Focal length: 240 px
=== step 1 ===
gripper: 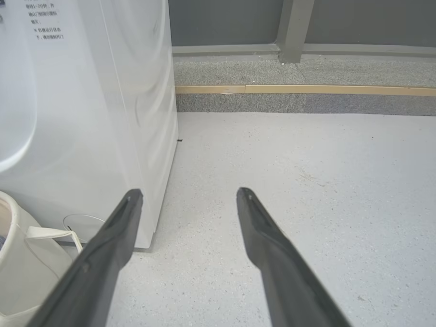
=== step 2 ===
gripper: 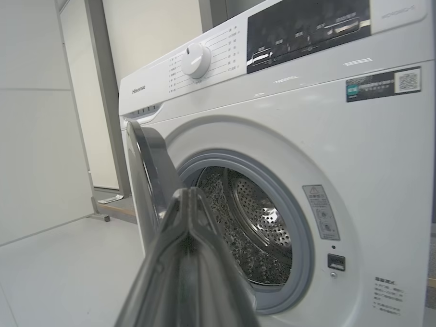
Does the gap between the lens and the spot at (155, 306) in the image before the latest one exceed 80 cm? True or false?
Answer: false
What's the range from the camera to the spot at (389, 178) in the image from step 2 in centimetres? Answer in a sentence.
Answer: The spot at (389, 178) in the image from step 2 has a depth from the camera of 28.4 cm.
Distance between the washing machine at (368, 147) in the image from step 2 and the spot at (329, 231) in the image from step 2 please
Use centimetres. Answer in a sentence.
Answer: The distance of the washing machine at (368, 147) in the image from step 2 from the spot at (329, 231) in the image from step 2 is about 13.2 cm.
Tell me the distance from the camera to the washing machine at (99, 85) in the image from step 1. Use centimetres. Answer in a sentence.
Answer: The camera depth at the washing machine at (99, 85) in the image from step 1 is 25.1 cm.
